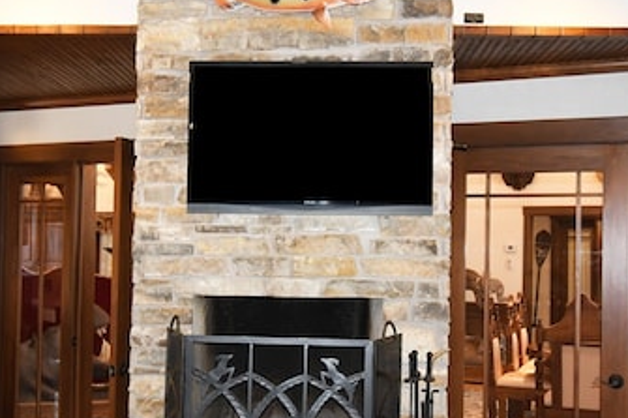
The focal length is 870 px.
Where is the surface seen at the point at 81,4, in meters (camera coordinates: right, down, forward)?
(-0.97, -0.85, 3.62)

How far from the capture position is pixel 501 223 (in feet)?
14.1

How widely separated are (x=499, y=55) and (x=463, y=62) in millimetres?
234

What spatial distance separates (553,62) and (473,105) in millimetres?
440

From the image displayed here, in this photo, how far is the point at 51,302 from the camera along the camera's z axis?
552cm

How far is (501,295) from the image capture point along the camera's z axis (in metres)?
4.31

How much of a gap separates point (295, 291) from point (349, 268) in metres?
0.22

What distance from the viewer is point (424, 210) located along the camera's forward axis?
329 cm

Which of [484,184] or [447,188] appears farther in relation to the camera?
[484,184]

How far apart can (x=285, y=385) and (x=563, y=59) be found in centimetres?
211

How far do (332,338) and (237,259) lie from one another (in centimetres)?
48

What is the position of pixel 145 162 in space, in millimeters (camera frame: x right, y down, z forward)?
(-663, -183, 3404)

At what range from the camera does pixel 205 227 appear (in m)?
3.37

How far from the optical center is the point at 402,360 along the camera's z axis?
3273 mm

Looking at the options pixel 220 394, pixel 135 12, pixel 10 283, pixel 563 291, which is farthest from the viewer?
pixel 10 283

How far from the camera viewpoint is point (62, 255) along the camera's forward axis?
546cm

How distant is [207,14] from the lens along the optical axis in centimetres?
341

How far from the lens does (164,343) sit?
335 cm

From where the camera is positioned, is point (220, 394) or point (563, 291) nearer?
point (220, 394)

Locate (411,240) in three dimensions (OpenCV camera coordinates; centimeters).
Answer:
(37, 12, 331)

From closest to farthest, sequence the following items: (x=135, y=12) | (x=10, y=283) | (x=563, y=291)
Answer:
(x=135, y=12), (x=563, y=291), (x=10, y=283)

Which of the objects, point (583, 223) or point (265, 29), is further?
point (583, 223)

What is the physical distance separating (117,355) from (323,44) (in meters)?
1.81
